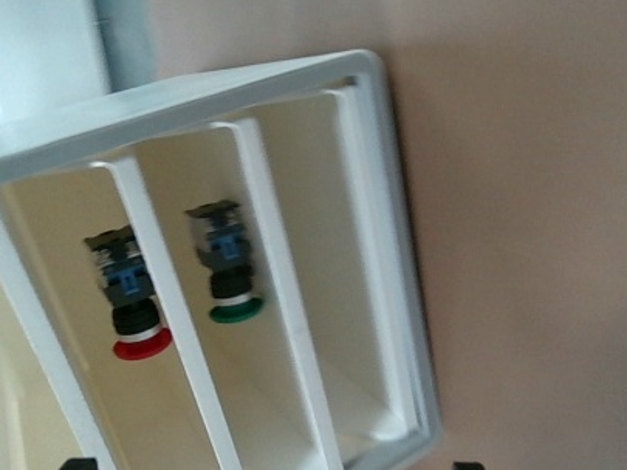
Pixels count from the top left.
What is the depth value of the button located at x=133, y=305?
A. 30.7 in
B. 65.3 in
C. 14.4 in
C
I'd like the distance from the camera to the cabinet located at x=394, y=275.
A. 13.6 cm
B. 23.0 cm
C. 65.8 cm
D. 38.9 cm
D
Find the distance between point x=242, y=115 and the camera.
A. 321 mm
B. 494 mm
A
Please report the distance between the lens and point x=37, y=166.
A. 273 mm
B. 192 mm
A
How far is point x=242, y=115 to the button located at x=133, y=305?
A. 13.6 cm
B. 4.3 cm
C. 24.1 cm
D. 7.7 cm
A
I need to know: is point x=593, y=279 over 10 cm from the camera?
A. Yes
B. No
A
